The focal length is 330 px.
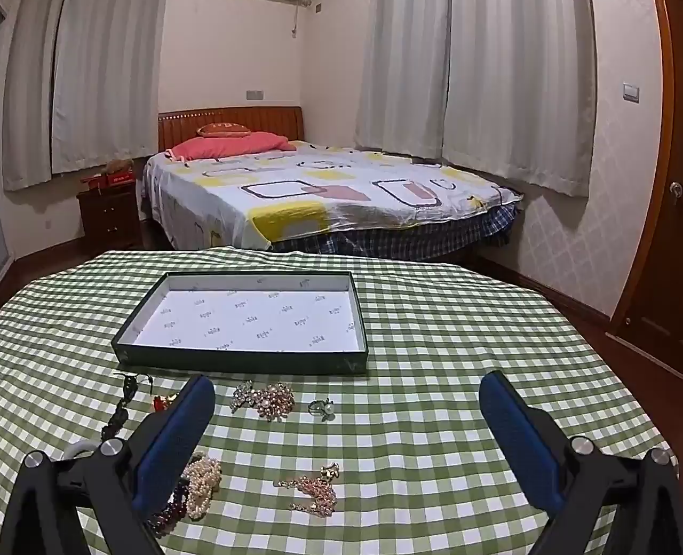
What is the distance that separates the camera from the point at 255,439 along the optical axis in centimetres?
28.3

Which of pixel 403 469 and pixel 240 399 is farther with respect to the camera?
pixel 240 399

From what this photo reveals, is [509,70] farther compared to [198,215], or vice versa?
[509,70]

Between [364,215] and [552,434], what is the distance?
0.901 metres

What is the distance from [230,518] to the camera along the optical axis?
0.203 metres

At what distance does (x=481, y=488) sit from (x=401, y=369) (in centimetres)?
18.3

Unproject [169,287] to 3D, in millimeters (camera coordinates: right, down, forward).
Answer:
(-306, 17, 527)

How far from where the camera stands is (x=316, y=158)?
1852mm

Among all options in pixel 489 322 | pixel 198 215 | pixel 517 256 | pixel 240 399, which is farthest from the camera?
pixel 517 256

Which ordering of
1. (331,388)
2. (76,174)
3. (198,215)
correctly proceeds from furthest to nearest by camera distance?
(76,174) > (198,215) > (331,388)

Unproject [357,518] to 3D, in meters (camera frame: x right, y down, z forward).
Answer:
(0.013, 0.196, 0.213)

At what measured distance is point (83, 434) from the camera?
24.2cm

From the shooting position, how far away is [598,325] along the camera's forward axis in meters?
1.307

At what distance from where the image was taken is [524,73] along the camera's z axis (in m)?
1.219

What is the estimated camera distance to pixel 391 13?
1.692m

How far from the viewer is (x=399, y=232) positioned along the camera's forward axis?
105.3cm

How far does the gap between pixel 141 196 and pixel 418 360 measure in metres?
2.592

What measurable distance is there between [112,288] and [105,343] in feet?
0.623

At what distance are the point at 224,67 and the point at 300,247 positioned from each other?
96.11 inches

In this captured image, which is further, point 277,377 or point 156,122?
point 156,122

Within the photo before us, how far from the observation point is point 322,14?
89.96 inches

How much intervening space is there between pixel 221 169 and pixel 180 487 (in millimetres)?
1479

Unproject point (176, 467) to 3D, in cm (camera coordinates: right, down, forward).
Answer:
(-4.8, 5.4, 7.4)
